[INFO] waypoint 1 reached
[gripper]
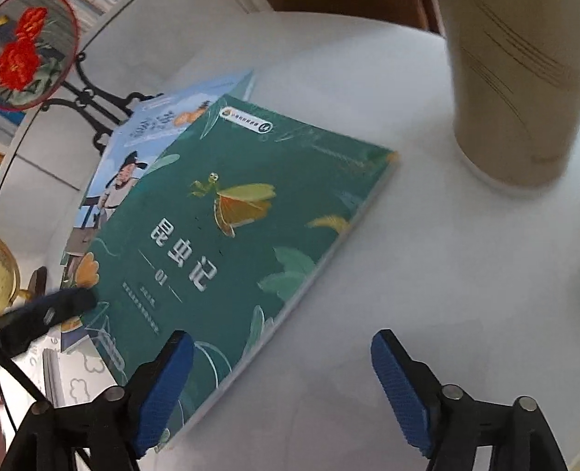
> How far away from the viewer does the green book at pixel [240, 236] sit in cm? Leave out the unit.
15.7
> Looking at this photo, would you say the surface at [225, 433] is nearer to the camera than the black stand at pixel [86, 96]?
Yes.
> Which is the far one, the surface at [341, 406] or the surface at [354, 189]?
surface at [354, 189]
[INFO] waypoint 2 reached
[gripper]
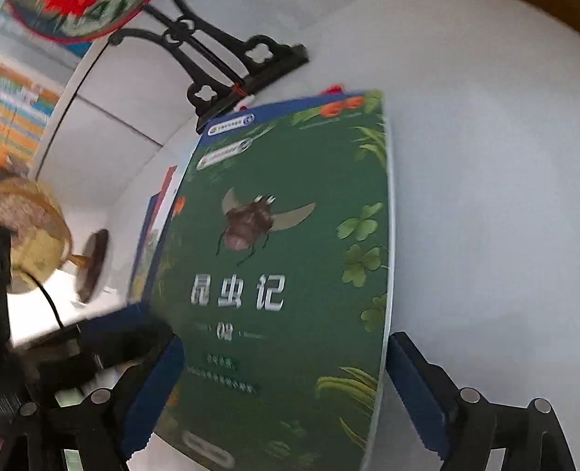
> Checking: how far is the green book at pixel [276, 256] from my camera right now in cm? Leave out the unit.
13.8
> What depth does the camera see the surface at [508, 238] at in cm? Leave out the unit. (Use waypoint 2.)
9.7
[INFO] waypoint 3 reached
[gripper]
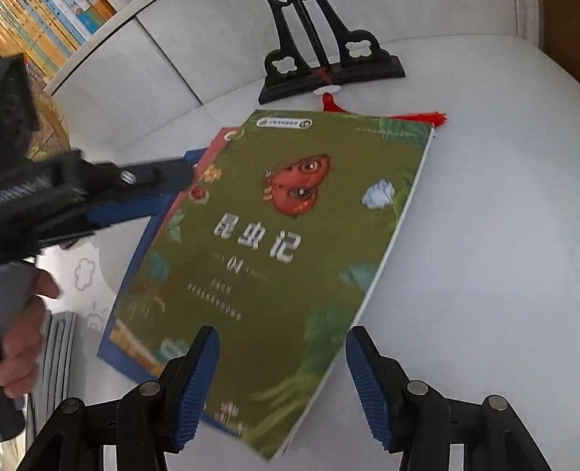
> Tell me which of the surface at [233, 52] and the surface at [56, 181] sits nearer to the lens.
surface at [56, 181]
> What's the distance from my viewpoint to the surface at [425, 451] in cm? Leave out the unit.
4.7
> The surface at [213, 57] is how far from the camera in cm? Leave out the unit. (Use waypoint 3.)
35.5
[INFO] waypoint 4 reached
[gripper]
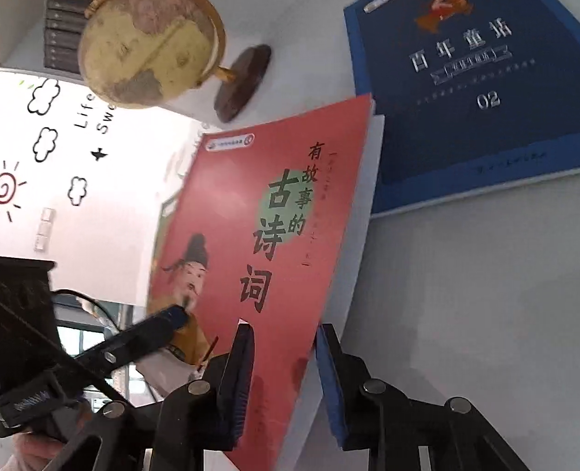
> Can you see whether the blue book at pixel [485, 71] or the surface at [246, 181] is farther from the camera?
surface at [246, 181]
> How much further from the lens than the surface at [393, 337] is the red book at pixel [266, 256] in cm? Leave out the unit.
3.3
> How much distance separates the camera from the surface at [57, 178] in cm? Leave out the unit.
116.0
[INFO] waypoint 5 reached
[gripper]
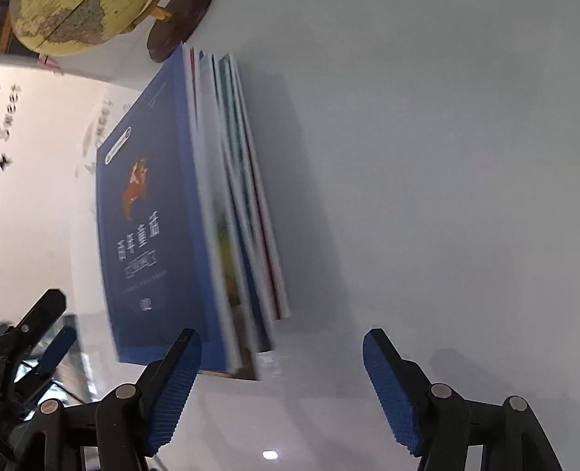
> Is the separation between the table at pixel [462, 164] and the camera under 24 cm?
Yes.
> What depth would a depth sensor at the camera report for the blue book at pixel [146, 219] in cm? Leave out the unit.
16.3
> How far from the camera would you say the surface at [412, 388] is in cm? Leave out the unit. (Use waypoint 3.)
7.1
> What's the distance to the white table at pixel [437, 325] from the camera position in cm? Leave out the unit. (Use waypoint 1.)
10.4
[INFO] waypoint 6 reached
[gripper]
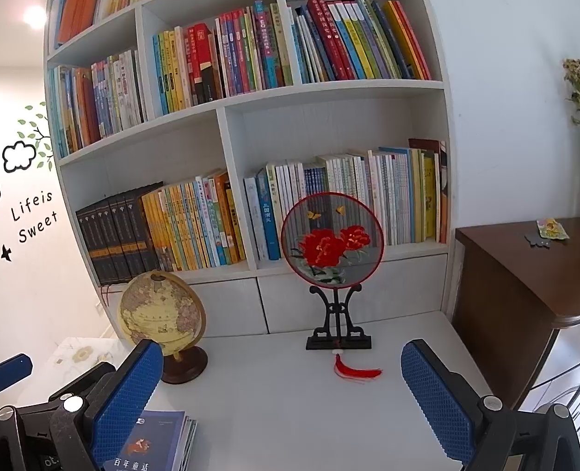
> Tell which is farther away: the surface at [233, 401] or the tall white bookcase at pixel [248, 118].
tall white bookcase at pixel [248, 118]
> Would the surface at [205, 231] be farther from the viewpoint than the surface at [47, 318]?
No.
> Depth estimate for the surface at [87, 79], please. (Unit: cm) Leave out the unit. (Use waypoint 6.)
51.3
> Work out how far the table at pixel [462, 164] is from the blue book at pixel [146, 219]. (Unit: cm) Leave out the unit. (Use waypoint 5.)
17.8
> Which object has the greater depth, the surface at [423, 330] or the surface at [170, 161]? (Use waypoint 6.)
surface at [170, 161]
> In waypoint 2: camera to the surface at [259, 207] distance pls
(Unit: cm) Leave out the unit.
15.8
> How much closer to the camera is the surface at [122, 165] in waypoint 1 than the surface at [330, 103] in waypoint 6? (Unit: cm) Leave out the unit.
46.2
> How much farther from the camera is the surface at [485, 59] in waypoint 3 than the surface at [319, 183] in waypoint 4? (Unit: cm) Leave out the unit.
11.5
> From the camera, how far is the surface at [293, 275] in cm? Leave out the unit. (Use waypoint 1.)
13.7
